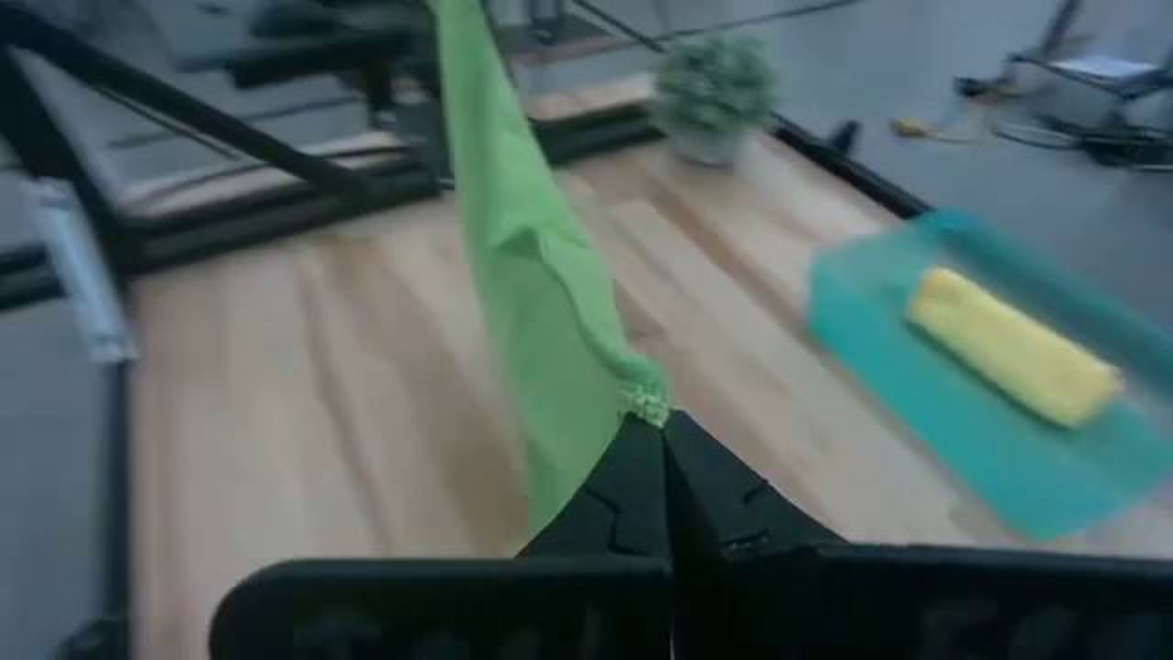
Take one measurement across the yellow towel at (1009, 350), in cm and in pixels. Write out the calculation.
Physical size ≈ 5.7 cm
Edge pixels: (990, 381), (1031, 318)
Size in pixels = √((1031 − 990)² + (381 − 318)²) = 75 px
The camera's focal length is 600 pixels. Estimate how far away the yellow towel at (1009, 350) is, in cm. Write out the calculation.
Depth = focal length × physical size ÷ size in pixels = 600 × 5.7 ÷ 75 = 45.6 cm
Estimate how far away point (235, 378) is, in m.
0.472
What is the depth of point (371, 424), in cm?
44.1
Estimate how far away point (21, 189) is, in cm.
46.9
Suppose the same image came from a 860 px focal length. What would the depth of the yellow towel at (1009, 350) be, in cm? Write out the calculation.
Depth = focal length × physical size ÷ size in pixels = 860 × 5.7 ÷ 75 = 65.4 cm
